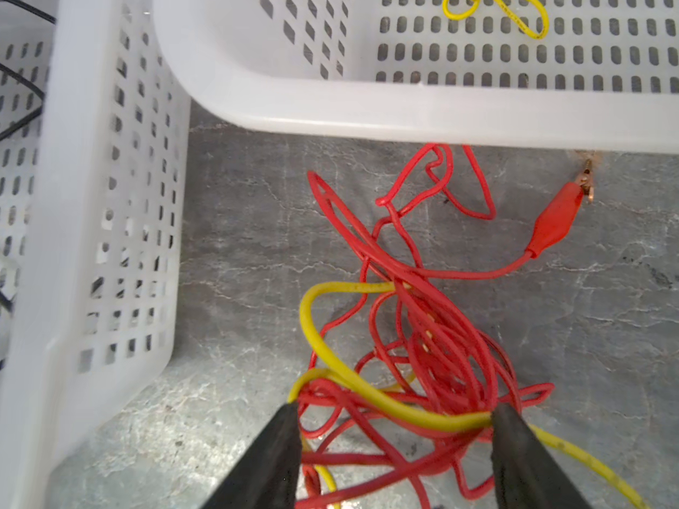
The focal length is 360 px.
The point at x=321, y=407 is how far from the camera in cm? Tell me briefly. 18.7 cm, roughly.
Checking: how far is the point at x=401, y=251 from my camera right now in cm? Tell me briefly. Its depth is about 18.5 cm.
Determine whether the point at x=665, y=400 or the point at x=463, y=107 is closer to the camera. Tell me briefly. the point at x=463, y=107
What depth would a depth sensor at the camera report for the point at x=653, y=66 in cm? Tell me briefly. 15.7 cm, roughly.
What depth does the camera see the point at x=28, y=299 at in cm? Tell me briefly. Maybe 10.0 cm.
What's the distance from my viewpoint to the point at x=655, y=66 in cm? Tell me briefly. I'd estimate 15.7 cm.
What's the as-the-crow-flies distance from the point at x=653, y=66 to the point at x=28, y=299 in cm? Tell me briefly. Just about 26.0 cm.
